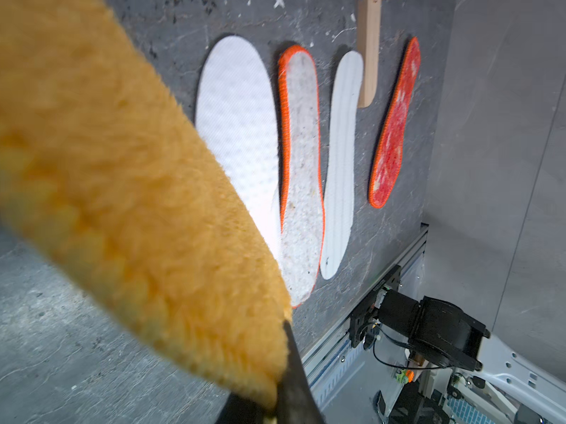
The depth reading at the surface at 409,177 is 48 cm.
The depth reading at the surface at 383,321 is 45 cm.
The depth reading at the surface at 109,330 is 14 cm.
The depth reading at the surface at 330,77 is 24 cm.
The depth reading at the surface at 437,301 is 39 cm.
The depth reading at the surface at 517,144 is 52 cm.
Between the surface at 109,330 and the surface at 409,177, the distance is 51 cm.
